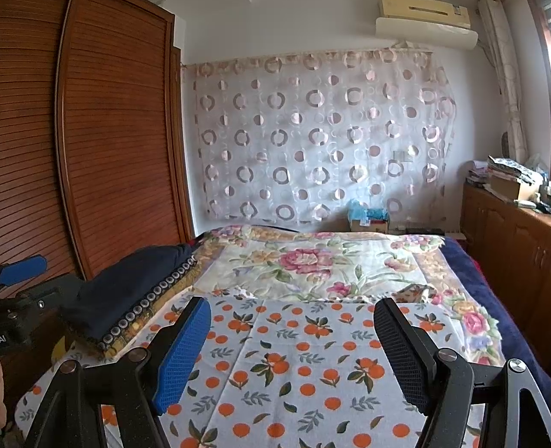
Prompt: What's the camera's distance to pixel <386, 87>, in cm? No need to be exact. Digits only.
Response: 169

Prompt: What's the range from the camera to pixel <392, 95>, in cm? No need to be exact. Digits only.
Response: 170

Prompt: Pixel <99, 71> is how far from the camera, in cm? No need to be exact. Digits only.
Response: 73

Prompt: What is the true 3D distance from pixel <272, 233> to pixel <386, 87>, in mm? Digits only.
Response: 1371

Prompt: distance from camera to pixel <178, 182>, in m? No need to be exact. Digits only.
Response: 1.34

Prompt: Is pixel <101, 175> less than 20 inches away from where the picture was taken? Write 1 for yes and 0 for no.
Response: 0

